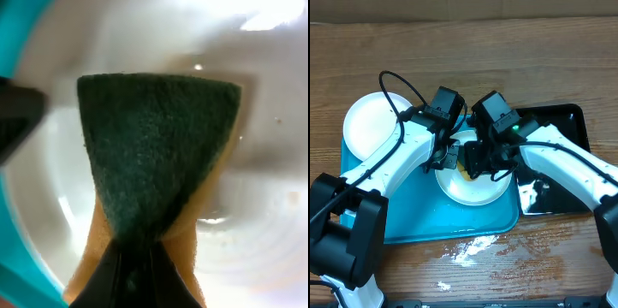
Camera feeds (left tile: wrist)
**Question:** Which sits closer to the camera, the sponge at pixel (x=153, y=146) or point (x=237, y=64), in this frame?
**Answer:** Looks like the sponge at pixel (x=153, y=146).

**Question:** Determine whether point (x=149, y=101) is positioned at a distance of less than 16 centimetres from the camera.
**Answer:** Yes

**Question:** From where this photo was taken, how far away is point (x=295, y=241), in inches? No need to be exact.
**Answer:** Approximately 5 inches.

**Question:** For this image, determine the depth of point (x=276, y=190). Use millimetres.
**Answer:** That's 126 millimetres.

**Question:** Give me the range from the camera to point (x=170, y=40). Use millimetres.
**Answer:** That's 119 millimetres.

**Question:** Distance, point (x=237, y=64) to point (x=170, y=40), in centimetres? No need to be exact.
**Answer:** approx 3 centimetres

